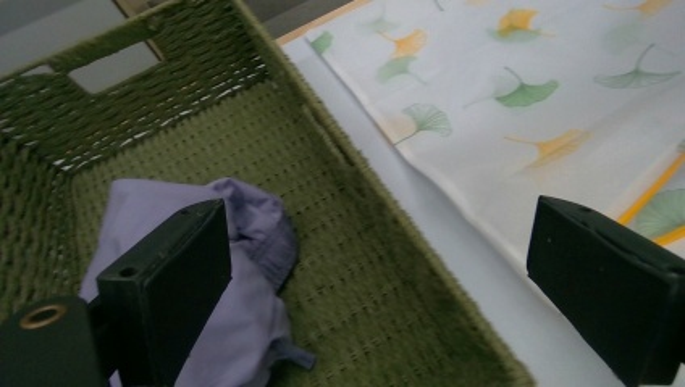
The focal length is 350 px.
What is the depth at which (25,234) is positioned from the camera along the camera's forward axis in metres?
0.285

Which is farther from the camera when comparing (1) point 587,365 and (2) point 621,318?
(1) point 587,365

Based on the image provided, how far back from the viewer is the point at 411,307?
250 mm

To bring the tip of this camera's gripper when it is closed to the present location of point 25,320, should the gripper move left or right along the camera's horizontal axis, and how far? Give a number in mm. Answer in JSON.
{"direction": "left", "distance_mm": 61}

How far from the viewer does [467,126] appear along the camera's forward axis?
0.324 m

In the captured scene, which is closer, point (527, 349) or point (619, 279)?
point (619, 279)

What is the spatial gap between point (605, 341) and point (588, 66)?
35.1 centimetres

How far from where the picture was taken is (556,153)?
0.293m

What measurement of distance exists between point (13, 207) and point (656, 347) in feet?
1.322

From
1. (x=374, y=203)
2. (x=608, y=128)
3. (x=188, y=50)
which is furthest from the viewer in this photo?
(x=188, y=50)

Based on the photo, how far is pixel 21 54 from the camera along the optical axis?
3.568 feet

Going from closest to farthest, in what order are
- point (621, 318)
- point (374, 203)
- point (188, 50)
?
point (621, 318) → point (374, 203) → point (188, 50)

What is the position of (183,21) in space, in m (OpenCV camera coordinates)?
(-0.150, -0.162, 0.326)

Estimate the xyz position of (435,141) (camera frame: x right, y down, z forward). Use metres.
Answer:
(0.085, -0.049, 0.323)

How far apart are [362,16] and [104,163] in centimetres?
34.5

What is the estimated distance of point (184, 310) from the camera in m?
0.072

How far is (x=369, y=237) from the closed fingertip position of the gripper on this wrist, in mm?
172

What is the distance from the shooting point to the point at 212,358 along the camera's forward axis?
7.34 inches

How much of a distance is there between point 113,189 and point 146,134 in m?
0.183

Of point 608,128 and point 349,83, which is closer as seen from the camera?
point 608,128

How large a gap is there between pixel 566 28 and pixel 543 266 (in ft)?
1.245

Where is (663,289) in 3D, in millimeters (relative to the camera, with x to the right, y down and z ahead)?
(55, 16, 60)

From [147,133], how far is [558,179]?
408 mm

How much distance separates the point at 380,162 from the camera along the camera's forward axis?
0.323m

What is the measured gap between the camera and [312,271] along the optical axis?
277 millimetres

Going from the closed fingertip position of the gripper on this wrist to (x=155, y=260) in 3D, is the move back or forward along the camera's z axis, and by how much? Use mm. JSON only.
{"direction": "back", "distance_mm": 48}

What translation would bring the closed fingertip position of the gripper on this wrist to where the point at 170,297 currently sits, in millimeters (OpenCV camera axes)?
(-43, 13, -46)
